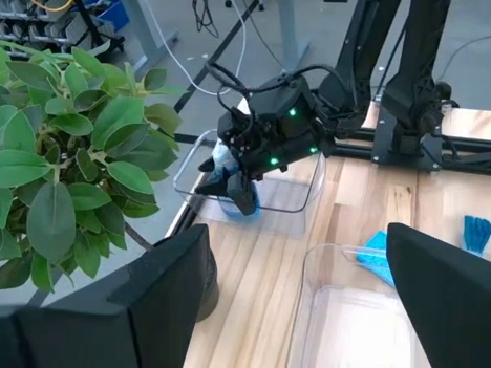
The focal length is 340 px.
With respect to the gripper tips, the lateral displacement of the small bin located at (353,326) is 0.107 metres right.
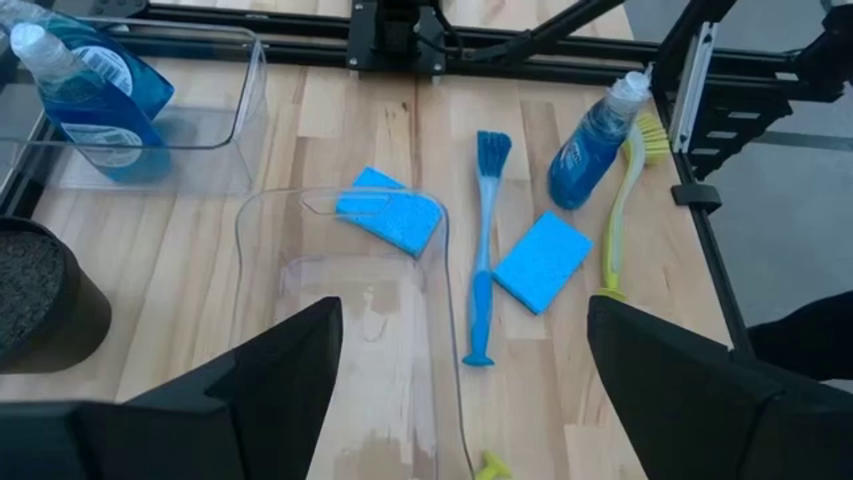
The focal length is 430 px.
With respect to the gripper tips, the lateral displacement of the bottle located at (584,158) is 0.145 metres right.
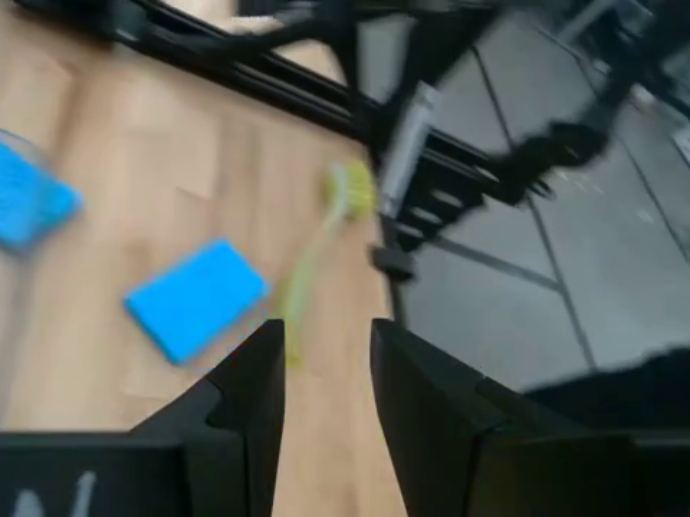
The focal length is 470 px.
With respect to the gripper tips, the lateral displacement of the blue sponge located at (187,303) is 0.087 metres left.
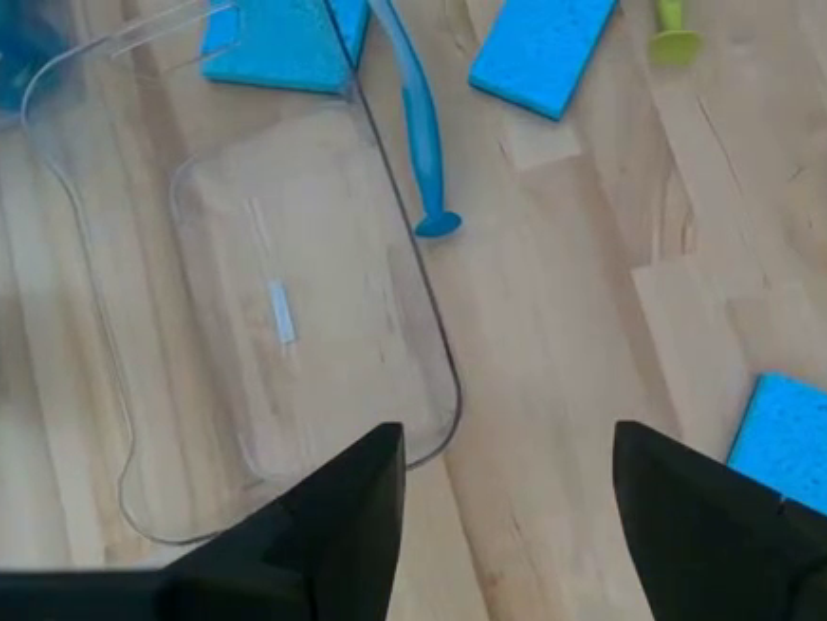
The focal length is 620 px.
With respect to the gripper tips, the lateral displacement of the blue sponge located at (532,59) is 0.033 metres right.
